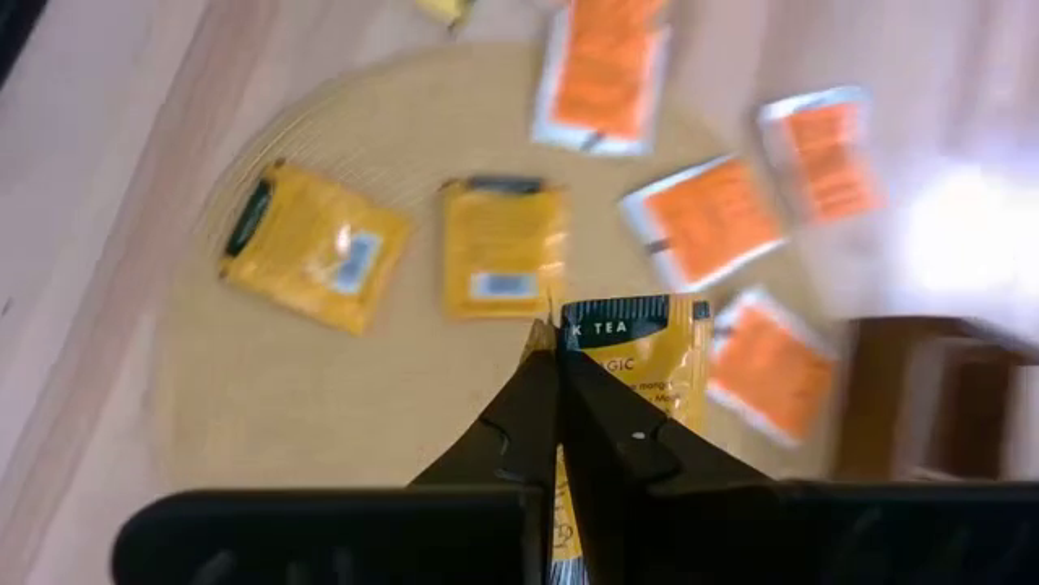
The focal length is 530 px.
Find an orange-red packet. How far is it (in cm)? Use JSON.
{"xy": [698, 213], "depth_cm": 30.6}
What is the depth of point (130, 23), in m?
0.257
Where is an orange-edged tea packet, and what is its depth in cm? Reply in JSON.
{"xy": [611, 33], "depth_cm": 30.7}
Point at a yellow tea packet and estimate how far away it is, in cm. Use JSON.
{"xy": [315, 242], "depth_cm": 26.1}
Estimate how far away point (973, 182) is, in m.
0.361
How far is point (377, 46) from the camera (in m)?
0.281
